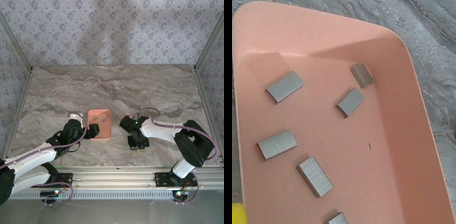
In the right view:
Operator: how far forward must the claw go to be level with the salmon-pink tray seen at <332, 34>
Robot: 133 mm
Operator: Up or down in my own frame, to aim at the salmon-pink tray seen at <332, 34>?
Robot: Up
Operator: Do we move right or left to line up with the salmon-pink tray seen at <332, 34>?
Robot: Left
